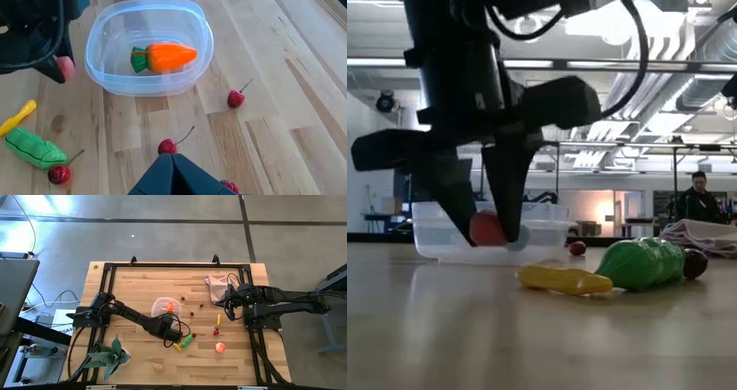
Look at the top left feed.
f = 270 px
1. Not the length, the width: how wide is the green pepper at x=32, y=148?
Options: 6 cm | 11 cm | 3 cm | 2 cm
3 cm
